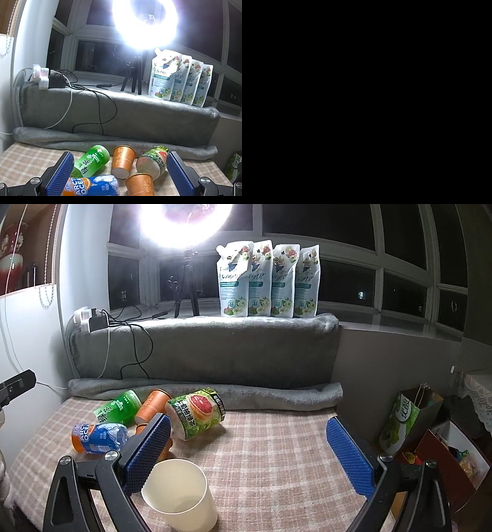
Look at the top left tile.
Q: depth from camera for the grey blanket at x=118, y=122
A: 0.476 m
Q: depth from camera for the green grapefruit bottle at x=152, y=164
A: 0.332 m
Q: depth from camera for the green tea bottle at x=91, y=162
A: 0.322 m
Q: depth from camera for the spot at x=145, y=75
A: 1.248 m
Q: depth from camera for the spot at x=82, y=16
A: 1.054 m
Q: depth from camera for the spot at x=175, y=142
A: 0.514 m
